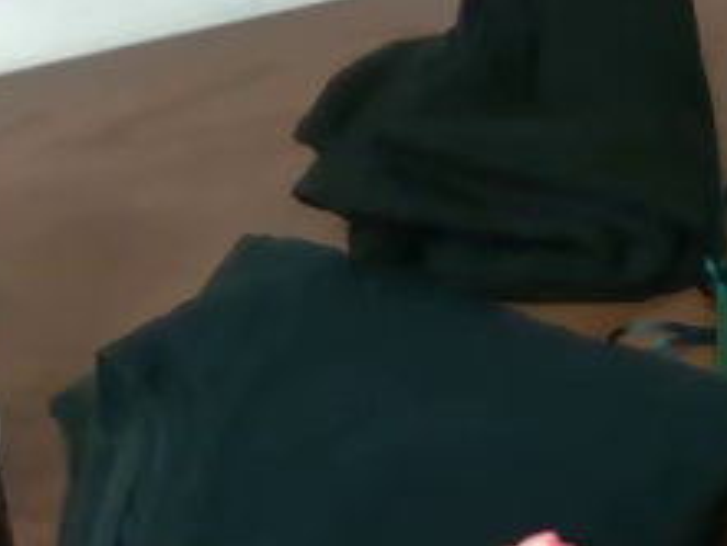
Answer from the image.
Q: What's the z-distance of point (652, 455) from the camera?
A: 26.6 centimeters.
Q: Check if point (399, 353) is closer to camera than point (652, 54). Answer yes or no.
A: Yes.
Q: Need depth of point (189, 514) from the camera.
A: 30.8 centimeters.
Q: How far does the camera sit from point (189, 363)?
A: 34.9 centimeters.
